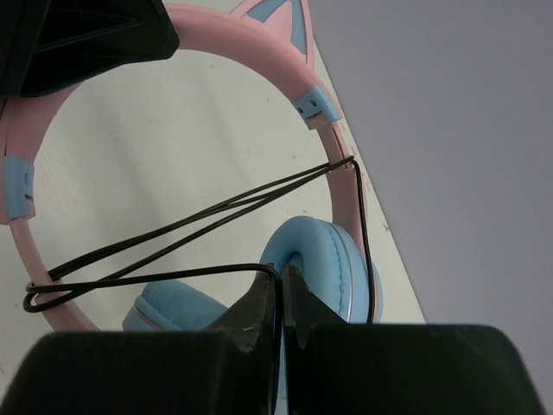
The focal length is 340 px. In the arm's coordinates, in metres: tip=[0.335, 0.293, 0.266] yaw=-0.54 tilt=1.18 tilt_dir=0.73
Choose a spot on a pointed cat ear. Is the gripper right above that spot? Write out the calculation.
Pointed cat ear: at (287, 17)
Where the gripper would land: (128, 283)
Offset right in the picture ≈ 0.005 m
Offset up in the picture ≈ 0.129 m
Picture right, in the arm's axes = (cos(yaw), sin(yaw)) = (cos(-0.54), sin(-0.54)) = (0.858, -0.514)
Picture up, in the arm's axes = (-sin(yaw), cos(yaw)) = (0.514, 0.858)
Move = offset right × picture right + offset up × picture up = 0.005 × (0.858, -0.514) + 0.129 × (0.514, 0.858) = (0.071, 0.108) m
Target = tip + move = (0.335, 0.293) + (0.071, 0.108) = (0.406, 0.401) m
Length of the move = √(0.071² + 0.108²) = 0.129 m
Lined up (within 0.02 m)? 0.129 ≥ 0.02, so no
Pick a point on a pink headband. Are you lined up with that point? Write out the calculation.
Pink headband: at (235, 36)
Where the gripper would land: (128, 283)
Offset right in the picture ≈ -0.021 m, ignoring height (the point only appears right of the landing spot because of the viewpoint)
Offset up in the picture ≈ 0.110 m
Picture right, in the arm's axes = (cos(yaw), sin(yaw)) = (cos(-0.54), sin(-0.54)) = (0.858, -0.514)
Picture up, in the arm's axes = (-sin(yaw), cos(yaw)) = (0.514, 0.858)
Move = offset right × picture right + offset up × picture up = -0.021 × (0.858, -0.514) + 0.110 × (0.514, 0.858) = (0.039, 0.105) m
Target = tip + move = (0.335, 0.293) + (0.039, 0.105) = (0.374, 0.398) m
Length of the move = √(0.039² + 0.105²) = 0.112 m
Lined up (within 0.02 m)? 0.112 ≥ 0.02, so no
